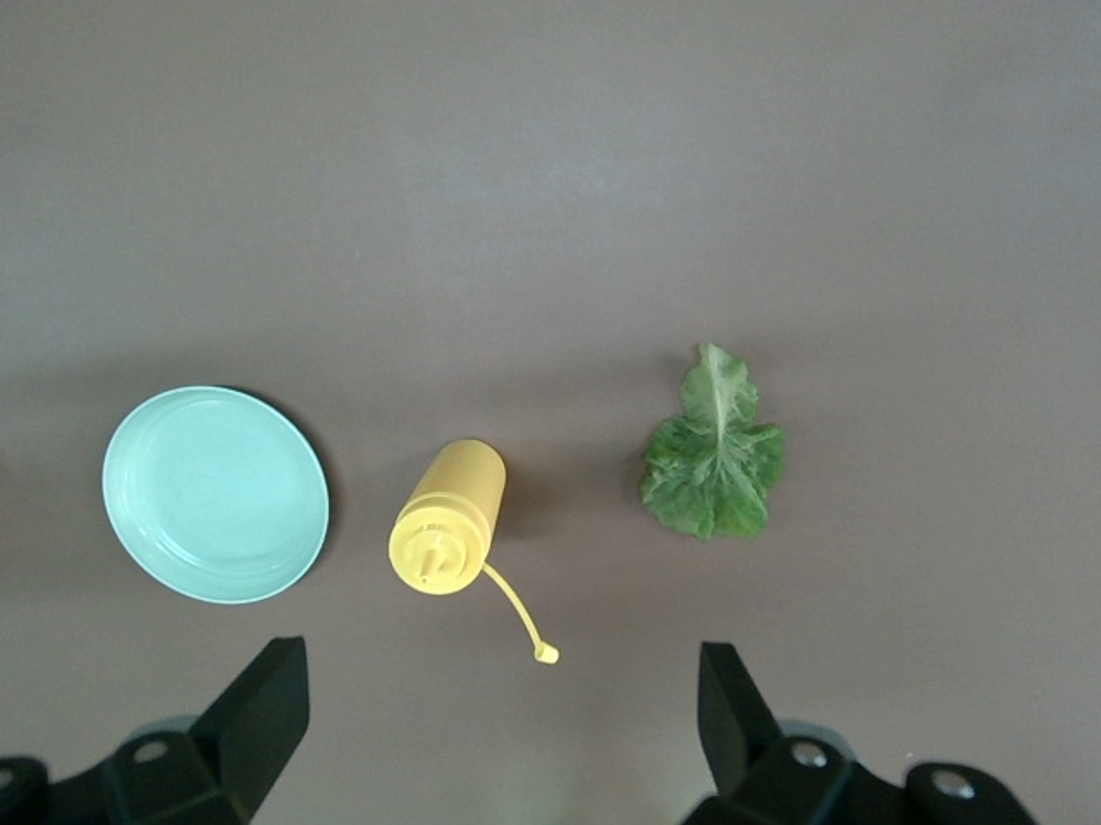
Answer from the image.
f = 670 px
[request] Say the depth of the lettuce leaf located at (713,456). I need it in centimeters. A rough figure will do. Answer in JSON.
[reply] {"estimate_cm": 55}
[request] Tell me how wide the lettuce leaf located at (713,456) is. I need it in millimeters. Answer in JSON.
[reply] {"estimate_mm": 109}
